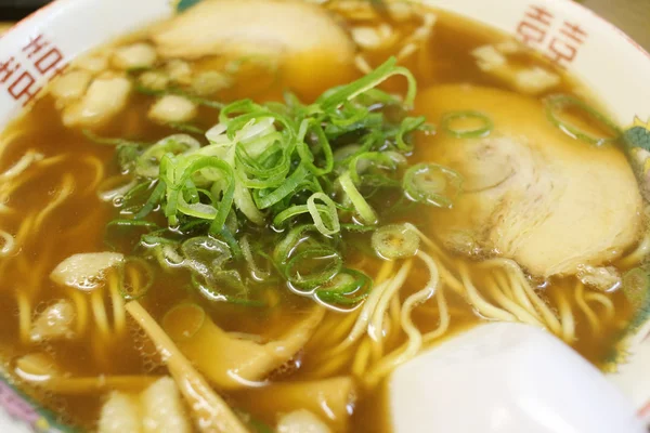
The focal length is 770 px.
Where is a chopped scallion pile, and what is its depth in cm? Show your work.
Pixel: (285, 192)
Opposite edges: (109, 227), (454, 172)
Size in pixels = sqrt((454 - 109)**2 + (227 - 172)**2) = 349 px
Physical size ~ 8.9 cm
Depth = focal length * physical size / size in pixels = 770 * 8.9 / 349 = 19.6 cm
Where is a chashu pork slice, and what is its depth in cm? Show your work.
Pixel: (532, 185)
Opposite edges: (417, 105), (629, 246)
Size in pixels = sqrt((629 - 417)**2 + (246 - 105)**2) = 255 px
Physical size ~ 6.8 cm
Depth = focal length * physical size / size in pixels = 770 * 6.8 / 255 = 20.5 cm
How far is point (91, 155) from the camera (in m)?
0.212
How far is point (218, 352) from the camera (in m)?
0.174
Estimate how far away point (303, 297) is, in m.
0.185
